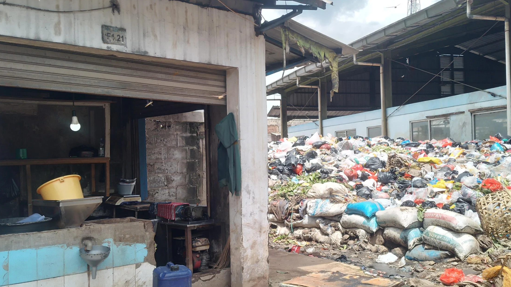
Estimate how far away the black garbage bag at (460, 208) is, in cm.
773.4
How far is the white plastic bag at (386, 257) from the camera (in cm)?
739.5
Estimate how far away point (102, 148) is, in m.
7.51
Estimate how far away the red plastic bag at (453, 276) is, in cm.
591.4
